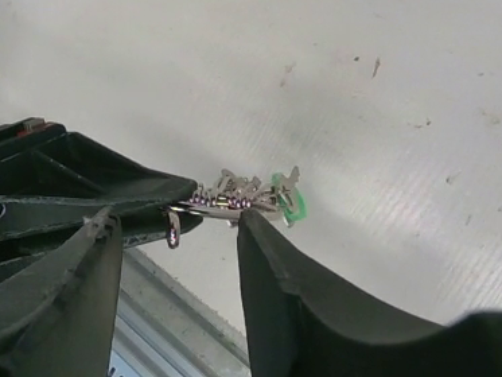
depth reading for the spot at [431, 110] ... 39.2 centimetres
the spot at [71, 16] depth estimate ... 51.3 centimetres
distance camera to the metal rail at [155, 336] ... 45.7 centimetres
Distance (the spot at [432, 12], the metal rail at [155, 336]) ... 34.2 centimetres
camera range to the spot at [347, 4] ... 41.8 centimetres
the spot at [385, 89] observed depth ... 40.4 centimetres
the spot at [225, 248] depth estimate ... 43.9 centimetres
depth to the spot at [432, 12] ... 39.6 centimetres
